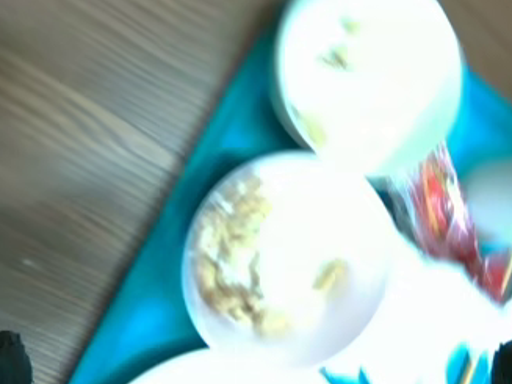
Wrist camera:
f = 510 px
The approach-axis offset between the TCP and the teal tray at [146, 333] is 151 millimeters.
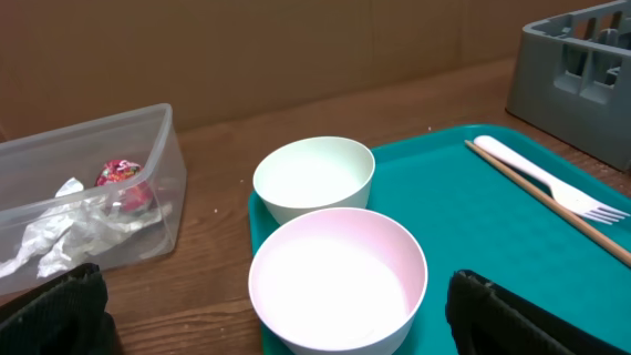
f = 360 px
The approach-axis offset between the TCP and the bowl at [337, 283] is 134 millimeters.
